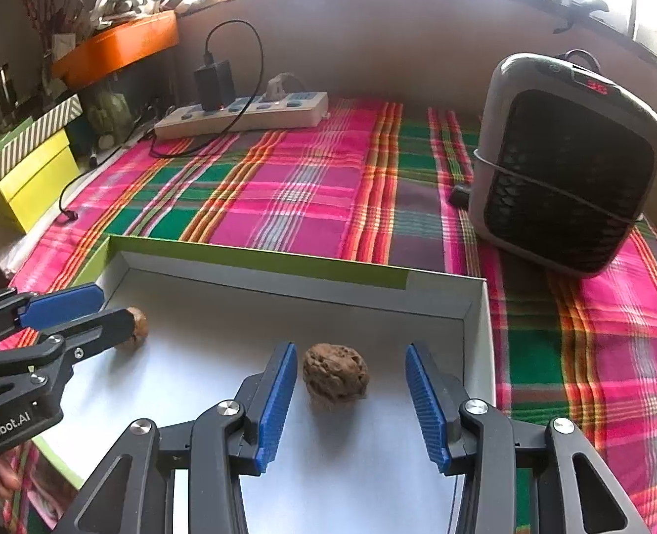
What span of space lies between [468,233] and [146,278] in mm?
236

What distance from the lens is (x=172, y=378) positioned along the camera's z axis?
0.472 feet

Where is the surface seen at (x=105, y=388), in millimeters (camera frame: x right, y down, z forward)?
(-138, 73, 138)

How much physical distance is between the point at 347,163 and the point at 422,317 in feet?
0.571

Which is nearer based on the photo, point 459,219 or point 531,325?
point 531,325

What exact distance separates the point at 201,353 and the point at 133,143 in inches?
17.73

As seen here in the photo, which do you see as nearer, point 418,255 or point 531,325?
point 531,325

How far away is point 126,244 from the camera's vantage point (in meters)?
0.180

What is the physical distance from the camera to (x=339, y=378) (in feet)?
0.377

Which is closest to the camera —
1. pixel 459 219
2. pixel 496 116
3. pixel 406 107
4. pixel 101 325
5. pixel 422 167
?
pixel 101 325

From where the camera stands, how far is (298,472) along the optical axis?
0.365 ft

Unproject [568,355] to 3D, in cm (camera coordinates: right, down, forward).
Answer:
(13.9, 5.1, 13.1)

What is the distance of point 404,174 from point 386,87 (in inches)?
9.74

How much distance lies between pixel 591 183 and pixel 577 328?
0.295 feet

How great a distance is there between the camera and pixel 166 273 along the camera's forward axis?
0.190 meters

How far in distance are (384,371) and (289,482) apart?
0.070 m

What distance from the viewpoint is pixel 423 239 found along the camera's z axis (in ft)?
0.658

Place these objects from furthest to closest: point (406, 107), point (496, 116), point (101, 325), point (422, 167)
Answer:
1. point (406, 107)
2. point (422, 167)
3. point (496, 116)
4. point (101, 325)

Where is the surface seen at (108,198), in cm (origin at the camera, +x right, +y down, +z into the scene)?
(-26.7, -8.3, 28.9)

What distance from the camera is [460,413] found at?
0.072 meters

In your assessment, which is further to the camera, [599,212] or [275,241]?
[275,241]

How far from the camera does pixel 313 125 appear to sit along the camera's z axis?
1.111ft

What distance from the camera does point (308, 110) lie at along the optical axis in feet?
1.064
